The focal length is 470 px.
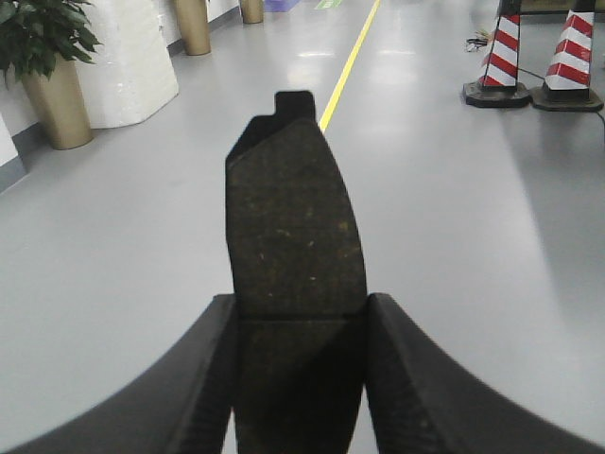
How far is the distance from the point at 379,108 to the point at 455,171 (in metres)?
0.908

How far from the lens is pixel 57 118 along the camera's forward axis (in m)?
2.672

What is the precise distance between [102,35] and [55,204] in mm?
1102

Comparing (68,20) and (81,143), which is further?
(81,143)

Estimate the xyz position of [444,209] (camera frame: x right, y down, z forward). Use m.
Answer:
(0.605, -0.009, 1.967)

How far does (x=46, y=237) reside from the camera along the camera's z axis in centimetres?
200.1

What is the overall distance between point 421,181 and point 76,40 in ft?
6.517

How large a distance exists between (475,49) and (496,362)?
3221mm

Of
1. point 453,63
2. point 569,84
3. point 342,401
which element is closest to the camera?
point 342,401

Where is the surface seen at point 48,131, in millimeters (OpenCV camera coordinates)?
(-1454, -461, 2727)

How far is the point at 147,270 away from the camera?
1752 millimetres

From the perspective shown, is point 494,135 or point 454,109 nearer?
point 494,135

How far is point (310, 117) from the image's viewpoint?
129 millimetres

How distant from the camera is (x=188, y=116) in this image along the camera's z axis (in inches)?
121.96

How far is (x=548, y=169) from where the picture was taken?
218.2 cm

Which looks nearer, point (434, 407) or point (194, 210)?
point (434, 407)

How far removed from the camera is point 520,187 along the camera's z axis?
6.810 ft

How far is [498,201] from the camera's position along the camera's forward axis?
1988 mm

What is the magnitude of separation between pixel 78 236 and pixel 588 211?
6.866ft

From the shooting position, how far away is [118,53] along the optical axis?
9.152 ft

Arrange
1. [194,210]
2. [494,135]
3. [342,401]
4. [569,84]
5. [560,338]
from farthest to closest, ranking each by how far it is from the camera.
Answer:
[569,84]
[494,135]
[194,210]
[560,338]
[342,401]

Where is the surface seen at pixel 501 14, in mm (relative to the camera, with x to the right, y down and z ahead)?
(1134, -1113, 2661)

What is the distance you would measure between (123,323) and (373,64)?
116.28 inches
